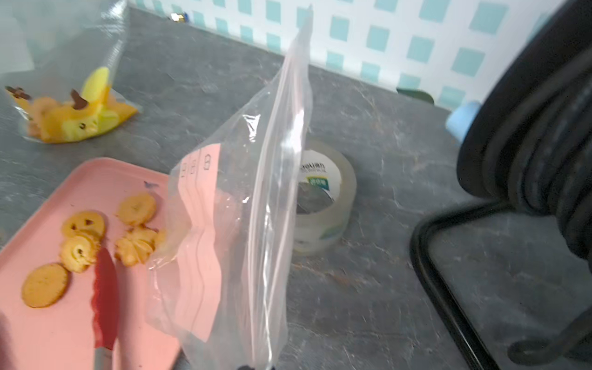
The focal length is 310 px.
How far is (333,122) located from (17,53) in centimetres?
37.5

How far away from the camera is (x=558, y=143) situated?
0.181 metres

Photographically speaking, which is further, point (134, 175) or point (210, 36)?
point (210, 36)

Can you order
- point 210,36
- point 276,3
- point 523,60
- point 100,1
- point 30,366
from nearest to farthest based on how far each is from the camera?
point 523,60
point 30,366
point 100,1
point 276,3
point 210,36

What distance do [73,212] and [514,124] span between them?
39.8 cm

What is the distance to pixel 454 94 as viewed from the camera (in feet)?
1.555

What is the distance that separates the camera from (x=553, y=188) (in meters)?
0.200

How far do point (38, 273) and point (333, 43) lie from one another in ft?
1.595

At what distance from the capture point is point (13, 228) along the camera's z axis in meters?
0.313

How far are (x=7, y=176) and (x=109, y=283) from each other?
24.7 cm

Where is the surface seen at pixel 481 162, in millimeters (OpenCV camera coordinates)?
(118, -13, 222)

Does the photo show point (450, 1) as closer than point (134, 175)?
No

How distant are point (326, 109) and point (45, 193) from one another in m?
0.371

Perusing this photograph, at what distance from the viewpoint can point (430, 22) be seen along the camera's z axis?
0.438 meters

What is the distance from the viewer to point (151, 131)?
1.364 ft

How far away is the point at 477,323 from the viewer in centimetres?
27.2

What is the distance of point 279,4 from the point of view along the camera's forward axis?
0.527 m

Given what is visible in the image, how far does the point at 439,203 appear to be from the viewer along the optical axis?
349 millimetres

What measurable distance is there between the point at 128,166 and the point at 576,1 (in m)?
0.383

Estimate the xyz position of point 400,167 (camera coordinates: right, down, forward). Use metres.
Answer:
(0.116, -0.017, 0.380)

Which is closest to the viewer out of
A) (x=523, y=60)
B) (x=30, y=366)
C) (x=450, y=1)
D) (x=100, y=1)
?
(x=523, y=60)

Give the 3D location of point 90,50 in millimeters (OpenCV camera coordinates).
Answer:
(-246, -149, 359)
